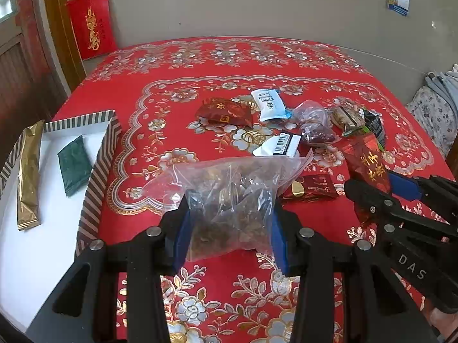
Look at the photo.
Question: Can you measure the green packet at (73, 158) to the dark red packet at (218, 109)?
a: 217 millimeters
b: 454 millimeters
Answer: a: 217 millimeters

Question: Which of these two is further from the camera: the dark red packet at (218, 109), the striped box?
a: the dark red packet
b: the striped box
Answer: a: the dark red packet

Question: Next: overall length of the dark red packet at (218, 109).
a: 74 millimeters
b: 38 millimeters
Answer: a: 74 millimeters

Question: Find the depth of the green packet at (73, 158).
a: 209 millimeters
b: 112 millimeters
c: 60 millimeters
Answer: a: 209 millimeters

